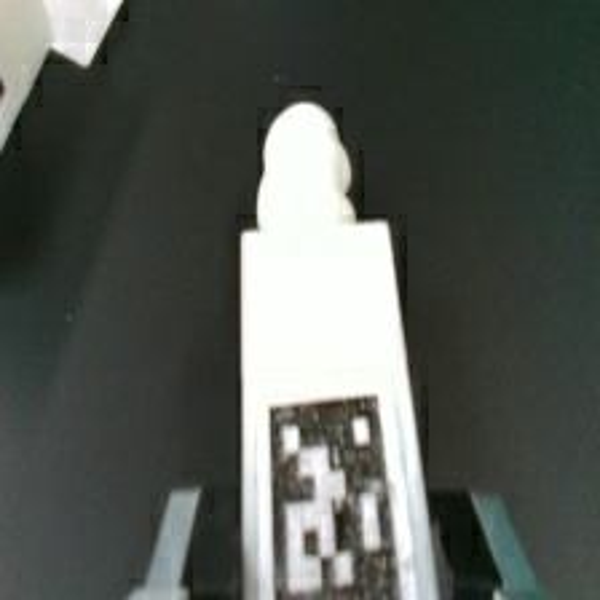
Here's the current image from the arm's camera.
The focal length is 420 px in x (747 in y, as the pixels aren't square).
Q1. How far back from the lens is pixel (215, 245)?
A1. 118 mm

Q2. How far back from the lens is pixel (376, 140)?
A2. 133 mm

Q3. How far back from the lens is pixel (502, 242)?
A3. 124 mm

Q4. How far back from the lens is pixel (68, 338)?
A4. 108 mm

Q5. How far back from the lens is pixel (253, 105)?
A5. 135 mm

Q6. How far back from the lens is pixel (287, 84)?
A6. 139 mm

